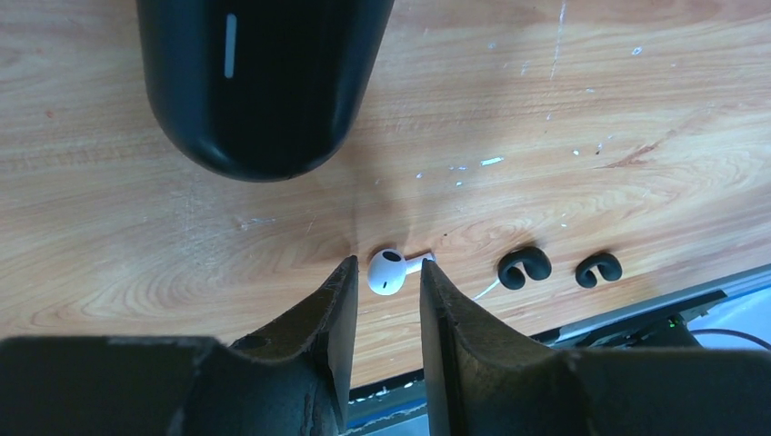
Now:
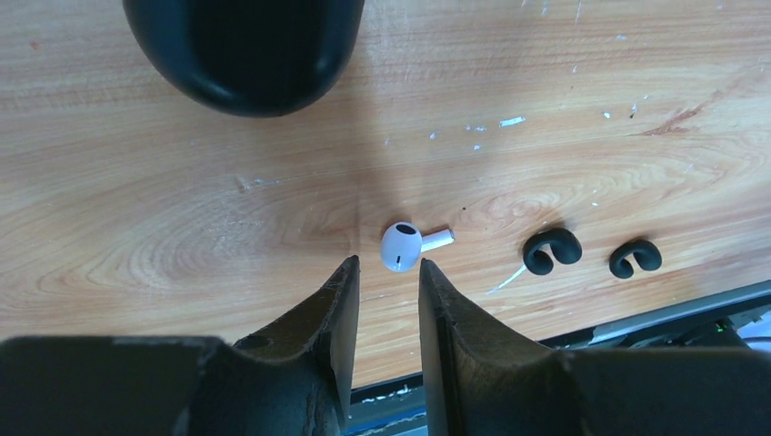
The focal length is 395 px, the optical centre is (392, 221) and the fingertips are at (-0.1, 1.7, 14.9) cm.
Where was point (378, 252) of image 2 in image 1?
[365, 275]
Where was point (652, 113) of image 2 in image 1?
[615, 150]
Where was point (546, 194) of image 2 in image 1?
[520, 219]
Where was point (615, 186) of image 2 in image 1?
[581, 210]
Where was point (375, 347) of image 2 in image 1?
[357, 356]
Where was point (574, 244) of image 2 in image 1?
[544, 262]
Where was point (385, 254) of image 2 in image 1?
[371, 278]
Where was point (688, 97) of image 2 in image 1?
[647, 136]
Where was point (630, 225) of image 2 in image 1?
[595, 241]
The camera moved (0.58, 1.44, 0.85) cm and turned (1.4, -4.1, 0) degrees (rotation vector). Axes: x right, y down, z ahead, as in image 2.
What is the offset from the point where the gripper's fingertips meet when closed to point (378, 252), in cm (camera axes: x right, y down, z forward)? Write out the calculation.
Match in image 1: (365, 275)
Lens distortion: small
Corrected for the turn = (365, 275) rotated by (-1.4, 4.1, 0) degrees = (393, 285)
Disparity in y = 285 - 252 = 33 px
Pixels from centre = 285 - 221 = 64 px
Depth = (focal length * move down - pixels from centre * move ahead) / disparity = (395 * 1.44 - 64 * 0.85) / 33 = (568.8 - 54.4) / 33 = 514.4 / 33 = 15.6 cm
Right of the camera = (x - centre x) * depth / focal length = (378 - 392) * 15.6 / 395 = -0.6 cm
Down from the camera = (y - centre y) * depth / focal length = (252 - 221) * 15.6 / 395 = 1.2 cm
From the fingertips = (right, down, depth) - fingertips = (-0.6, 1.2, 15.6) - (-0.1, 1.7, 14.9) = (-0.5, -0.5, 0.7) cm
Is that point where the fingertips would close? maybe
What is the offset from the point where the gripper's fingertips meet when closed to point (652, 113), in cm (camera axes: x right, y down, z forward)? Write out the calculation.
Match in image 1: (615, 150)
Lens distortion: small
Corrected for the turn = (615, 150) rotated by (-1.4, 4.1, 0) degrees = (653, 157)
Disparity in y = 157 - 113 = 44 px
Pixels from centre = 157 - 221 = -64 px
Depth = (focal length * move down - pixels from centre * move ahead) / disparity = (395 * 1.44 - (-64) * 0.85) / 44 = (568.8 - (-54.4)) / 44 = 623.2 / 44 = 14.2 cm
Right of the camera: about 9.5 cm
Down from the camera: about -3.9 cm
From the fingertips = (right, down, depth) - fingertips = (9.5, -3.9, 14.2) - (-0.1, 1.7, 14.9) = (9.6, -5.6, -0.7) cm
Is that point where the fingertips would close? no
